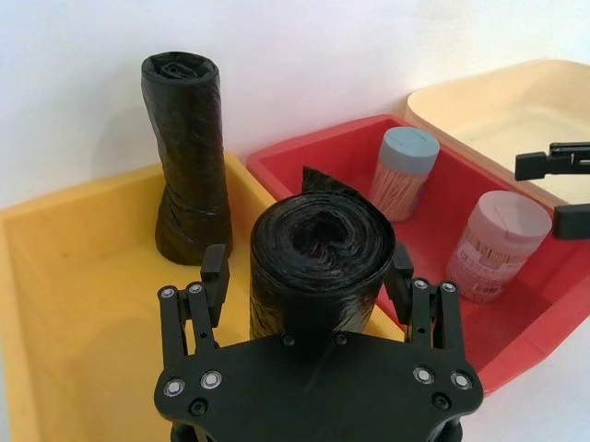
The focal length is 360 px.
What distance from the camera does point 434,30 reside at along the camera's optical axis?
38.7 centimetres

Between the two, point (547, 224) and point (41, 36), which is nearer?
point (41, 36)

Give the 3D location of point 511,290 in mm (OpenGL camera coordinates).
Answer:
(187, -59, -310)

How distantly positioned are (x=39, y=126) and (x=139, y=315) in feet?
0.48

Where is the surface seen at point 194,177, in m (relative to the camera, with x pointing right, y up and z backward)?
(-0.069, 0.031, -0.249)

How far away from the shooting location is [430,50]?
15.85 inches

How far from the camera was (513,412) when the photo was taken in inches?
10.01

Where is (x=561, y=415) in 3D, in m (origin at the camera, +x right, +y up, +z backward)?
(0.192, -0.139, -0.258)

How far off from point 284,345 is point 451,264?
23.3cm

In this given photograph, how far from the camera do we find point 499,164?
12.36 inches

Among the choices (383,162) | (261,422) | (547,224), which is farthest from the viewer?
(383,162)

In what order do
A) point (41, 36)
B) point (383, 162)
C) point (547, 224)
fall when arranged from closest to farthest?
1. point (41, 36)
2. point (547, 224)
3. point (383, 162)

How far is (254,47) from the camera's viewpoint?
0.28 metres

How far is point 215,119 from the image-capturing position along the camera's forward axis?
23.3cm

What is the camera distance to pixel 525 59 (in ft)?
1.70

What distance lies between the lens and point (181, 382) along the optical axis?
0.356 feet

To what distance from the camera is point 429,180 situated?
0.36 metres

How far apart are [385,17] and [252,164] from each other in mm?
189

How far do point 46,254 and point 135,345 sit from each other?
0.319 feet

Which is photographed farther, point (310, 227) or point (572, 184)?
point (572, 184)

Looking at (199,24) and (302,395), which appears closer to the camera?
(302,395)

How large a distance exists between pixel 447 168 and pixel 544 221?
105mm

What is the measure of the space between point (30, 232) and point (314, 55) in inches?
10.37
